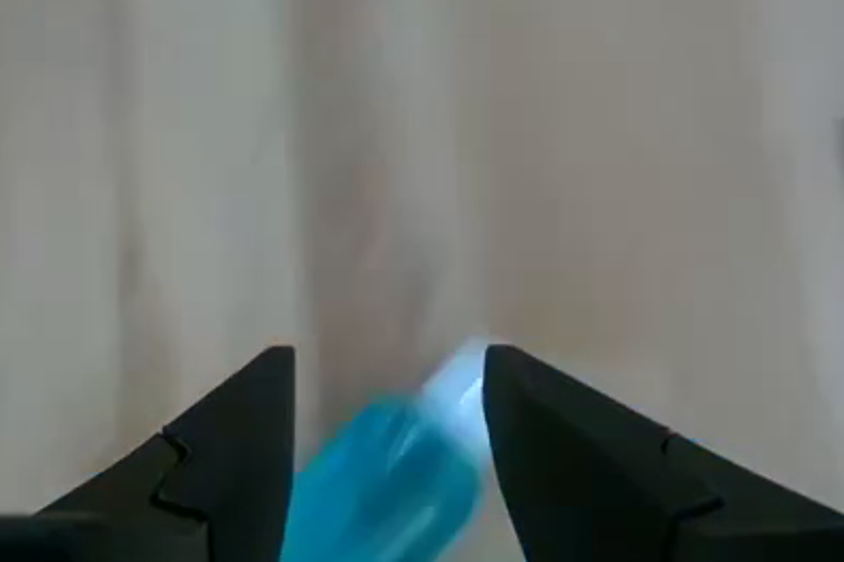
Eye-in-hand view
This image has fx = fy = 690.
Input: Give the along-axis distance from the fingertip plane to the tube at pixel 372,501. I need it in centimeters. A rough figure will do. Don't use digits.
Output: Three centimetres.
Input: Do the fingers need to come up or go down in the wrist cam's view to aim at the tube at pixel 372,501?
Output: Down.
